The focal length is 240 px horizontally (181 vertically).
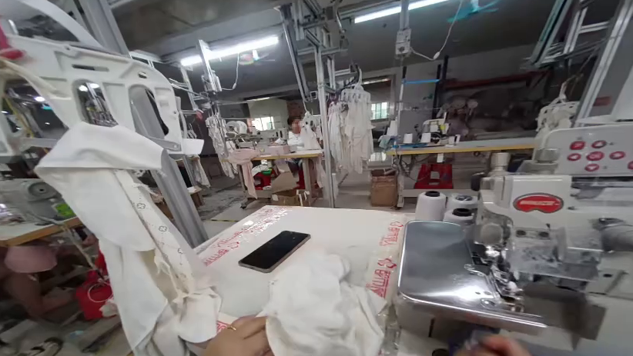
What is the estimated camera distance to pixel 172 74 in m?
3.007

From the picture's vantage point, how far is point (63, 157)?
0.759 feet

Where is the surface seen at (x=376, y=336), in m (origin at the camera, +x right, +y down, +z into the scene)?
(0.068, 0.236, 0.242)

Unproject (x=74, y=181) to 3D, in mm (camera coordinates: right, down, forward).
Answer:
(-266, 6, 245)

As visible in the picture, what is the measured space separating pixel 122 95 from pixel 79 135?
2.96 inches

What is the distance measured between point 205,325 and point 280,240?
0.852 feet

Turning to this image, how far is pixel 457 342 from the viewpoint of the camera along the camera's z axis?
0.805 ft

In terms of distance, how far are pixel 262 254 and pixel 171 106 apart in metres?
0.373

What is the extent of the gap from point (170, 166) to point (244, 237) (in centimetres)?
34.3

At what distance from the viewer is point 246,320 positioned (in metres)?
0.264

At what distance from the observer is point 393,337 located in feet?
0.862

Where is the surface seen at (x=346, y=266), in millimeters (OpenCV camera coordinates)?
(50, 197, 378)

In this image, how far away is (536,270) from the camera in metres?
0.183

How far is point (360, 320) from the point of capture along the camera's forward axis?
26.9 centimetres

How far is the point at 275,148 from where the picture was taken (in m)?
2.473

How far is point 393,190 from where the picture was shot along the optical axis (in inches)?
98.06

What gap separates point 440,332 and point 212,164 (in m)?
5.696
